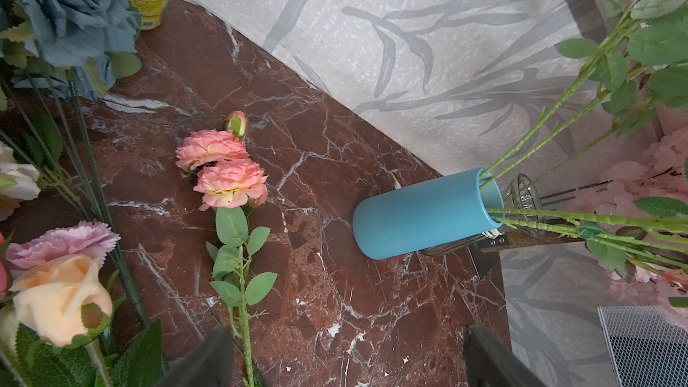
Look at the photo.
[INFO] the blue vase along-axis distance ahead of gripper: 0.25 metres
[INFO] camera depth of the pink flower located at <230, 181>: 0.29 metres
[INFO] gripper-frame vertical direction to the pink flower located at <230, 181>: down
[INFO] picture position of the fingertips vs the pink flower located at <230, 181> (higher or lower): lower
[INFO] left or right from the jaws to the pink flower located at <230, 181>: left
